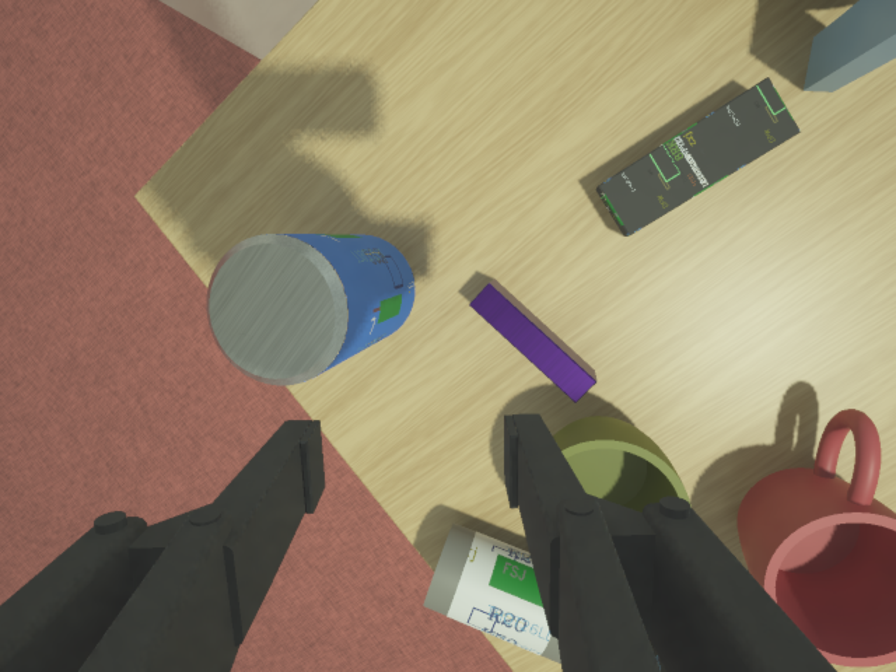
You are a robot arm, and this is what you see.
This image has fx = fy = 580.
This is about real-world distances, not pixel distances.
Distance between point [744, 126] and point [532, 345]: 149 millimeters
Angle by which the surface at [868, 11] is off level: 90°
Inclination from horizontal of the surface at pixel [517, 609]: 17°
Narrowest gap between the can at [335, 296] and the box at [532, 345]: 37 millimeters
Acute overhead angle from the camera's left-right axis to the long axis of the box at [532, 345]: 42°
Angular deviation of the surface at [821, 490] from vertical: 3°
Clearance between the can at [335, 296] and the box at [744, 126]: 116 millimeters
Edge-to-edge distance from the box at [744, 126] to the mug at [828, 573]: 130 millimeters
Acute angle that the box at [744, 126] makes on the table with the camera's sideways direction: 33°
